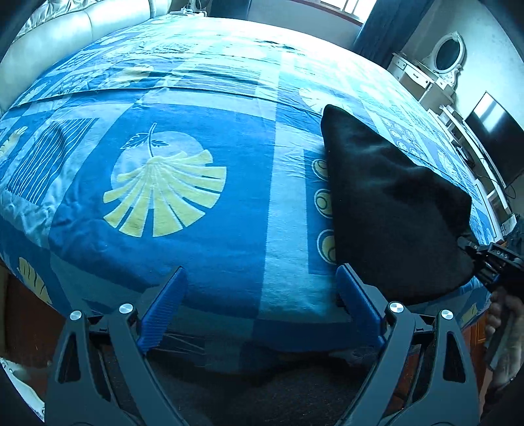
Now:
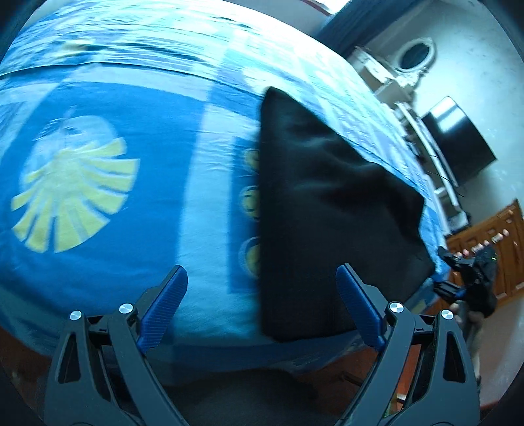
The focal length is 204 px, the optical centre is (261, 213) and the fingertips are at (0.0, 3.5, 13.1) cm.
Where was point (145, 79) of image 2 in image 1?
[217, 102]
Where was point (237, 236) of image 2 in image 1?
[314, 228]
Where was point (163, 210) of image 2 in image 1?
[252, 206]
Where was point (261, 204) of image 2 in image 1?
[332, 204]
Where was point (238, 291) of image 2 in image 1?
[315, 272]
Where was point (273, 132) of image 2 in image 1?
[335, 144]
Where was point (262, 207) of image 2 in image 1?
[333, 205]
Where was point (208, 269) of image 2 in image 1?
[292, 253]
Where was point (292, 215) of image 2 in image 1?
[358, 208]
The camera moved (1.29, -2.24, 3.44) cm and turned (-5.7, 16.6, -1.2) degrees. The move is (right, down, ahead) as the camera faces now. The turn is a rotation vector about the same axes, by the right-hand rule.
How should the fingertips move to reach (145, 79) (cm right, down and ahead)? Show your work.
Same point in image 1: (217, 102)
Lens distortion: too large to triangulate
Estimated depth ≈ 18.1 cm
Right of the camera ≈ -14.4 cm
Down from the camera ≈ -16.6 cm
From the fingertips = (right, down, depth) - fingertips = (-14.4, -16.6, 18.1) - (0.0, 3.5, 13.1) = (-14.4, -20.1, 5.0) cm
Would the fingertips close on that exact spot? no
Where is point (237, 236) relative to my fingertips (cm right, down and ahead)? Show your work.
Same point in image 1: (314, 228)
Lens distortion: small
With the camera's turn undone = (314, 228) rotated by (5.7, -16.6, 1.2) degrees = (254, 208)
Parallax in y = 208 - 236 = -28 px
Pixels from centre = 208 - 213 = -5 px
Depth = (focal length × move down - pixels from centre × move ahead) / parallax = (204 × (-2.24) - (-5) × 3.44) / (-28) = (-456.96 - (-17.2)) / (-28) = -439.76 / (-28) = 15.7 cm
Right of the camera = (x - centre x) × depth / focal length = (237 - 261) × 15.7 / 204 = -1.8 cm
Down from the camera = (y - centre y) × depth / focal length = (236 - 213) × 15.7 / 204 = 1.8 cm
From the fingertips = (right, down, depth) - fingertips = (-1.8, 1.8, 15.7) - (0.0, 3.5, 13.1) = (-1.8, -1.7, 2.6) cm
Would the fingertips close on that exact spot? no
